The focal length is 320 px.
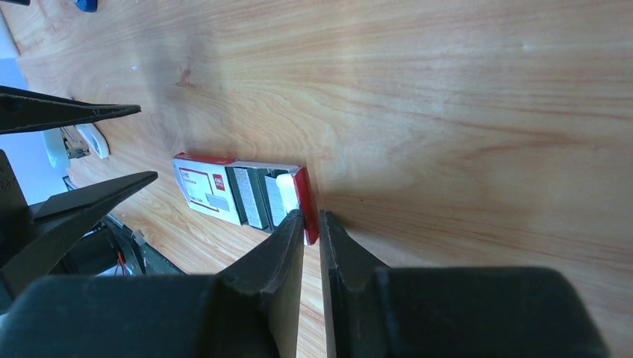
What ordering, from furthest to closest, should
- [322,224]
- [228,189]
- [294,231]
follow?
[228,189] > [322,224] > [294,231]

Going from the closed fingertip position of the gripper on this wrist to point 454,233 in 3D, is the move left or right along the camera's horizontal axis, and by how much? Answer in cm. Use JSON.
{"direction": "right", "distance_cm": 5.4}

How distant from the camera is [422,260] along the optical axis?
0.404ft

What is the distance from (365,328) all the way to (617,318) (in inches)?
3.38

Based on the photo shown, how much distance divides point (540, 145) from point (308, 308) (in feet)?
0.514

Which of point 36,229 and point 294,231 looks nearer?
point 294,231

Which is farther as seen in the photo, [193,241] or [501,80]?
[193,241]

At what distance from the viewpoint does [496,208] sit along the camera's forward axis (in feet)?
0.319

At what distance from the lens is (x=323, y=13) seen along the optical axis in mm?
112

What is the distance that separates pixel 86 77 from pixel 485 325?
404 mm

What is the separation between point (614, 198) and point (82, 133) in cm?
44.3

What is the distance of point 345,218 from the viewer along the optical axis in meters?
0.144

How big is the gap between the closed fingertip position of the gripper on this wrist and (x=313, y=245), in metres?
0.028

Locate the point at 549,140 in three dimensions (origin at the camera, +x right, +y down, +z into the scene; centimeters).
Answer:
(6.1, -0.9, 8.1)

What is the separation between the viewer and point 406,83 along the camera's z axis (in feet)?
0.333

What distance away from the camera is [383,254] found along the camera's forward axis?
13.6cm

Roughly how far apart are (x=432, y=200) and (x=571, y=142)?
4.3cm

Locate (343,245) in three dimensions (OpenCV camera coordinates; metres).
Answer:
(0.009, 0.020, 0.096)

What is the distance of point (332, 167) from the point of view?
5.40 inches

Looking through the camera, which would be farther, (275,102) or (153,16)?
(153,16)

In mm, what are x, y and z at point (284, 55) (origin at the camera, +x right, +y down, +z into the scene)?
(-12, -50, 132)

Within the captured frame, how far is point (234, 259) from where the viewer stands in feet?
0.796

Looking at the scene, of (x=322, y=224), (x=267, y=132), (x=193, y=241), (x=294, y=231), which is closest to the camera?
(x=294, y=231)

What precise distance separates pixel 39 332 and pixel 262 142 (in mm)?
138

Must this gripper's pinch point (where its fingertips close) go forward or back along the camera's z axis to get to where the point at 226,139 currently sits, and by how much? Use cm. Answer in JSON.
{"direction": "forward", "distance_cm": 3.7}

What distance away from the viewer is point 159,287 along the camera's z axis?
33 mm

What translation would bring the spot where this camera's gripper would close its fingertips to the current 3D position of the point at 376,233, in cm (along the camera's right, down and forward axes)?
(3.2, 0.5, -1.5)
